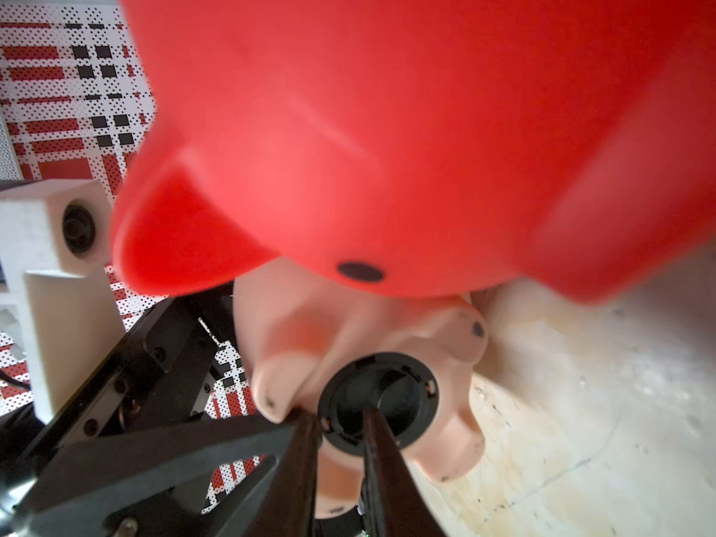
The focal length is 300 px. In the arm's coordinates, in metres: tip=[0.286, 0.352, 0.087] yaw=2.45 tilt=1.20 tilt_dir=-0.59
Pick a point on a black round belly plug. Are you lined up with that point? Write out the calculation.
Black round belly plug: at (389, 399)
Where the gripper would land, going straight down: (433, 397)
Gap right in the image ~ -0.006 m
Gap up in the image ~ -0.002 m
Image right, in the arm's axes = (cos(yaw), sin(yaw)) = (cos(2.45), sin(2.45)) = (-0.770, 0.638)
Image up, in the arm's axes = (-sin(yaw), cos(yaw)) = (-0.638, -0.770)
Move = gap right * image right + gap up * image up = -0.006 * (-0.770, 0.638) + (-0.002) * (-0.638, -0.770) = (0.006, -0.002) m
Target = tip + move = (0.286, 0.352) + (0.006, -0.002) = (0.292, 0.350) m
Distance to move = sqrt(0.006**2 + (-0.002)**2) = 0.006 m
Lined up (within 0.02 m)? 0.006 < 0.02, so yes
